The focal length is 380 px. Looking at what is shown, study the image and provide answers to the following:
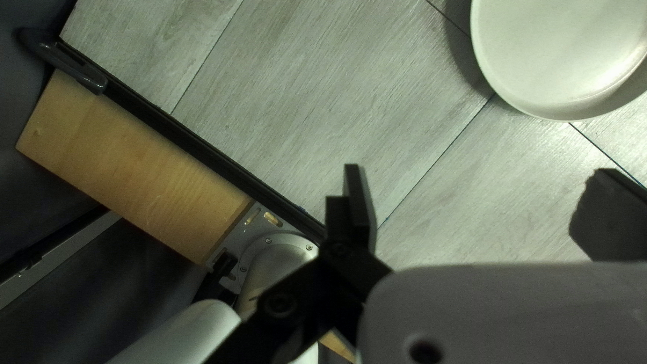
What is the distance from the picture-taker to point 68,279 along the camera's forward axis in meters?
0.53

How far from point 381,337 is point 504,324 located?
0.076ft

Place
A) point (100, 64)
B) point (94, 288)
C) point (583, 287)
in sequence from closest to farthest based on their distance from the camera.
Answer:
point (583, 287)
point (100, 64)
point (94, 288)

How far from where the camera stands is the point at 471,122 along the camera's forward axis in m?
0.48

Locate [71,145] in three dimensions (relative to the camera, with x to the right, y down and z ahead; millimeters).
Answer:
(-309, -44, 456)

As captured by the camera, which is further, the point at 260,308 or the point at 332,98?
the point at 332,98

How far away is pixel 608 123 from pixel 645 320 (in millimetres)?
513

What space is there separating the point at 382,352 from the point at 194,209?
1.428 feet

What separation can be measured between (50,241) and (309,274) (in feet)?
1.79

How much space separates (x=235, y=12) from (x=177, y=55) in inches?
3.43

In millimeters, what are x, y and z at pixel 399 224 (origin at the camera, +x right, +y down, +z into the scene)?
(102, 58, 512)

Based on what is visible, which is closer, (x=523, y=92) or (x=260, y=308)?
(x=260, y=308)

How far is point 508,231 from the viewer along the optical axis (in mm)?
515

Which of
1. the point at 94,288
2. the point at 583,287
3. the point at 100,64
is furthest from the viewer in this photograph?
the point at 94,288

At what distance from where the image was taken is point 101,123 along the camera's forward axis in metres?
0.45

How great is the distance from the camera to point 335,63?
45.6 centimetres

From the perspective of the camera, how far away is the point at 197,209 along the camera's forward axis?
0.47 meters

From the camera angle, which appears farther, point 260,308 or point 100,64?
point 100,64

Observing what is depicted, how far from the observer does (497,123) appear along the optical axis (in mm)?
477

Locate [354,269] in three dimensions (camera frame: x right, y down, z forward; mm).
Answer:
(8, 23, 100)

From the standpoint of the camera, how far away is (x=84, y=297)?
53.2 centimetres

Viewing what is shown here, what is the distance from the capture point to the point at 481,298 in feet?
0.25

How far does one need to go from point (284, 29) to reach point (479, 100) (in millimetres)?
254
